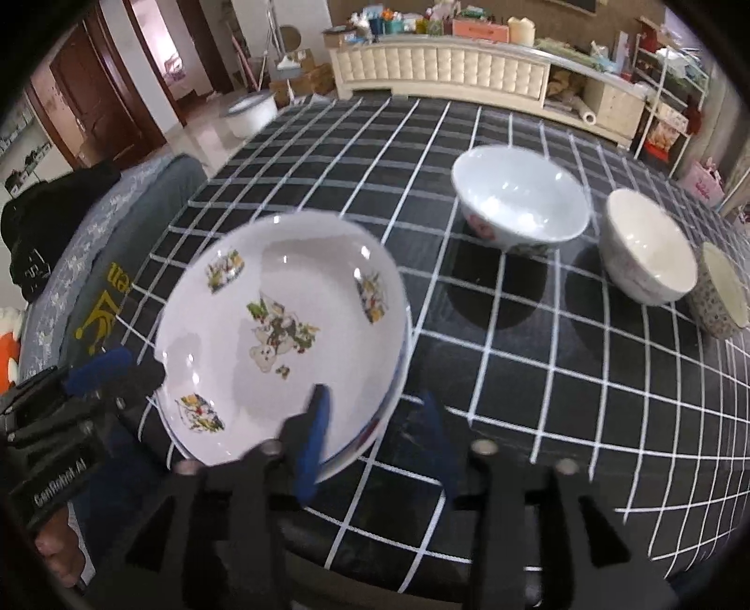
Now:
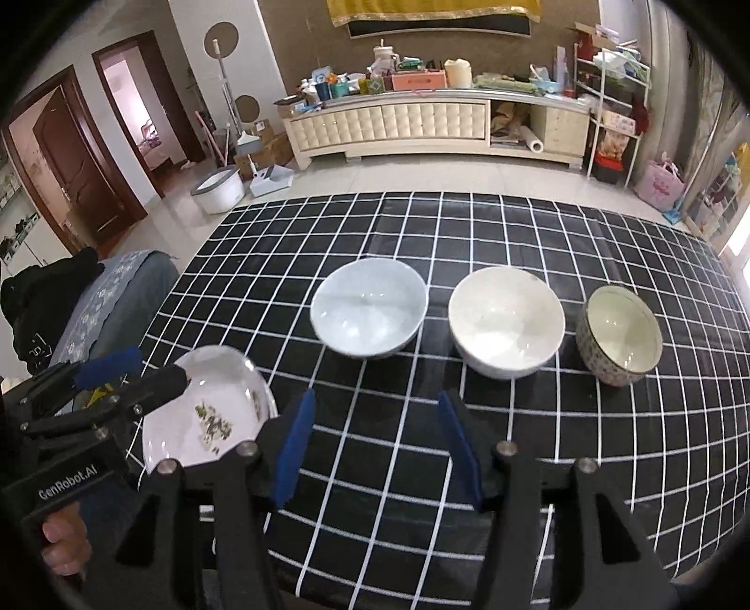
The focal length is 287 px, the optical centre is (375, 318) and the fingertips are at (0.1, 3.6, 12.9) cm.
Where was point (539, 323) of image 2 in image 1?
[665, 259]
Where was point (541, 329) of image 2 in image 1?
[667, 265]
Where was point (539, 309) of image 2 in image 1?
[665, 247]
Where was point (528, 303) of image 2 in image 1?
[657, 239]
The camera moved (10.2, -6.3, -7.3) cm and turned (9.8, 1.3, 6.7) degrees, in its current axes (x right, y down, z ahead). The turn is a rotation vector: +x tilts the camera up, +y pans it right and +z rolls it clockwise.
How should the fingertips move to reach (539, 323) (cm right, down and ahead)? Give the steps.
Same point in image 1: (665, 259)
Lens distortion: too large to triangulate
Depth by eye: about 24.7 cm
Right of the camera: about 15.9 cm
Down from the camera: about 0.4 cm
From the fingertips = (right, down, depth) - fingertips = (15.9, 0.4, 24.7) - (0.1, 3.6, 12.9) = (15.8, -3.2, 11.8) cm
Is that point where the fingertips would close? no
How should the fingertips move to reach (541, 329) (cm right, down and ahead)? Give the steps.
Same point in image 1: (667, 265)
Lens distortion: too large to triangulate
Depth by eye: about 24.3 cm
Right of the camera: about 15.9 cm
Down from the camera: about 1.0 cm
From the fingertips = (right, down, depth) - fingertips = (15.9, 1.0, 24.3) - (0.1, 3.6, 12.9) = (15.8, -2.6, 11.4) cm
Is that point where the fingertips would close? no
